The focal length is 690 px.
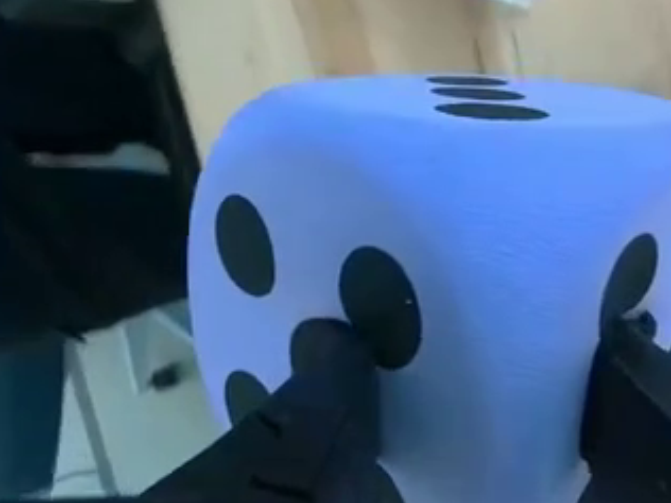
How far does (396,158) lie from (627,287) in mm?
37

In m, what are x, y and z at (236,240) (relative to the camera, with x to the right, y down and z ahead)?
(-0.015, -0.002, 0.115)

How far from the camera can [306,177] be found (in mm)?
97

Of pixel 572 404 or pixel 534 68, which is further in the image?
pixel 534 68

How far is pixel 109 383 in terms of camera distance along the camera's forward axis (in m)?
1.817

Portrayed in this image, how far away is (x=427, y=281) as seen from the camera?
86 millimetres

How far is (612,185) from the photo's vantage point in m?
0.086

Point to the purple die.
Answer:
(470, 321)

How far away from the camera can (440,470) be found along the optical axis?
0.092 metres

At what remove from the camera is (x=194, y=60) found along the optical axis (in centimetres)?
28.3

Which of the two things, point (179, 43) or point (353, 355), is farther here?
point (179, 43)

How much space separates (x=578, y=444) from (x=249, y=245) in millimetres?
58

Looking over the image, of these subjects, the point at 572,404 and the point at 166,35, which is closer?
the point at 572,404

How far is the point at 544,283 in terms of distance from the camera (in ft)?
0.269

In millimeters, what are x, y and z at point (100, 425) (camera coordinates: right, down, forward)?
(-603, 453, 1900)

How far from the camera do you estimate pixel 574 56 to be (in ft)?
0.611

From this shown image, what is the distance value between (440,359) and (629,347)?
2.6cm
